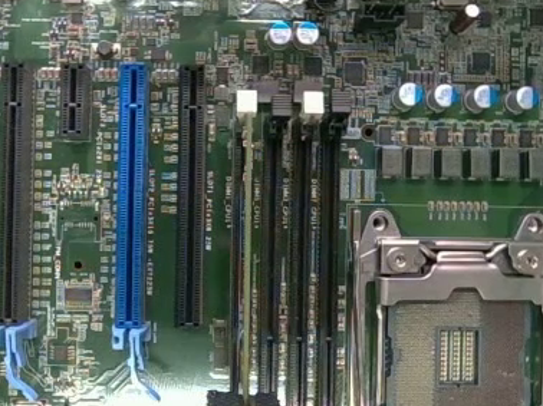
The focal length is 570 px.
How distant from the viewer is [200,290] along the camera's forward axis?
0.652 feet

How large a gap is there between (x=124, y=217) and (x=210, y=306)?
4.4cm

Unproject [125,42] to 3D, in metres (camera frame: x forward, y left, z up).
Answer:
(0.199, 0.052, 0.058)

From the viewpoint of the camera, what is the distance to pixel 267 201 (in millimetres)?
203

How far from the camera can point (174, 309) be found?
19.9cm

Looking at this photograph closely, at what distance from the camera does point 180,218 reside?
0.653 feet

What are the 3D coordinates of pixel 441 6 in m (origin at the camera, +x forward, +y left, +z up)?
(0.210, -0.061, 0.071)

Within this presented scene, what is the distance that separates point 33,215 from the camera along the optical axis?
7.66 inches

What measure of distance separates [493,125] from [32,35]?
0.170m

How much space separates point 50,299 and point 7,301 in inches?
0.58

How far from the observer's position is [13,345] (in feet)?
0.593

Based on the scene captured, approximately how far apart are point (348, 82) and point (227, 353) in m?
0.106

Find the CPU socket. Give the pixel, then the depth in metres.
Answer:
(463,352), 0.208 metres

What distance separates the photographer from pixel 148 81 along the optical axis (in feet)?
0.655

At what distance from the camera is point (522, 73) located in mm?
214
